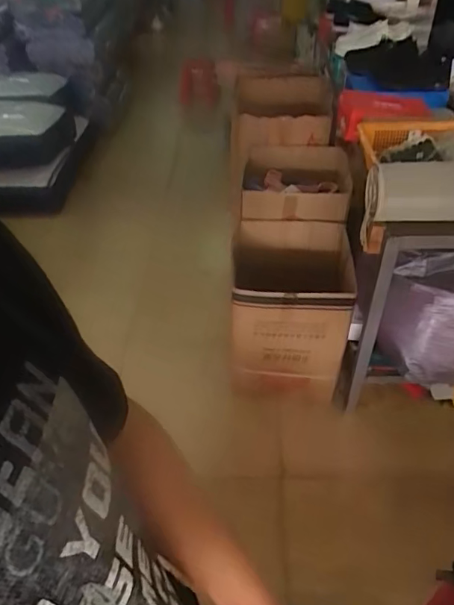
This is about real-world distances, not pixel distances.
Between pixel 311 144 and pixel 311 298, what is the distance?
828mm

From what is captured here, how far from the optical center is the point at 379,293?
1.571 metres

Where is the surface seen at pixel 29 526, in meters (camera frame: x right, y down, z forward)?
(-0.092, 0.105, 0.221)

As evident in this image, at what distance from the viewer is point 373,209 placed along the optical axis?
1265mm

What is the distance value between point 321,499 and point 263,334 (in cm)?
58.5

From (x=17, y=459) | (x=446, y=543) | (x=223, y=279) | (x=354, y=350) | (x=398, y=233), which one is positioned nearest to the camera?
(x=17, y=459)

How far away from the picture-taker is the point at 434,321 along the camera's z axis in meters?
1.492

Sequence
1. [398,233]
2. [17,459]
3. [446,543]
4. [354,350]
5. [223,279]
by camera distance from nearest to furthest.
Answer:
[17,459], [398,233], [446,543], [354,350], [223,279]

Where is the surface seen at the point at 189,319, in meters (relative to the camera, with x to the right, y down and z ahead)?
(-0.167, 0.076, 2.107)

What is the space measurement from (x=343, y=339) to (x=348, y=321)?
0.061 meters

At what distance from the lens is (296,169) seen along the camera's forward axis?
6.563ft

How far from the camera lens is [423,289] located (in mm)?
1507

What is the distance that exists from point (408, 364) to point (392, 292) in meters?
0.237

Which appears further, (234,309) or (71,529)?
(234,309)

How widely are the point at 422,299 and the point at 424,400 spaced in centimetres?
47.9

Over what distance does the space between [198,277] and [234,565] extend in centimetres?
170.3

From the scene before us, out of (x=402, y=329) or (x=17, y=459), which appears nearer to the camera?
(x=17, y=459)

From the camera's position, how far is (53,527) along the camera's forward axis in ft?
0.764

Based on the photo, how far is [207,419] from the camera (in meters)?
1.989

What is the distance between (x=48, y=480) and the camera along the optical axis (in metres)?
0.237

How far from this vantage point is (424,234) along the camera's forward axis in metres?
1.216

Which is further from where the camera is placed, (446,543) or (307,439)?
(307,439)

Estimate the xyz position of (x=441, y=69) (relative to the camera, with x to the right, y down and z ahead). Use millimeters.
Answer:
(821, -891, 1834)
